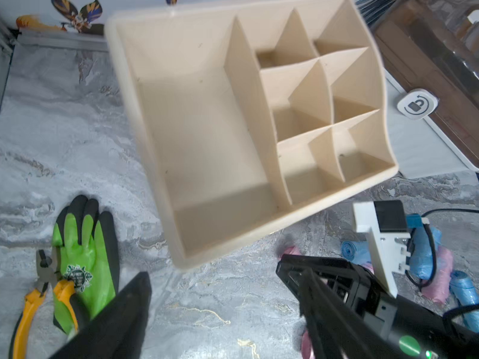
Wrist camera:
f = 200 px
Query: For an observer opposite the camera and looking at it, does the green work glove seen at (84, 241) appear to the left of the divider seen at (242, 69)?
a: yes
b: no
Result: b
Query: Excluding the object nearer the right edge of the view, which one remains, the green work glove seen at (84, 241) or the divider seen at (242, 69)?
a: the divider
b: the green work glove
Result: b
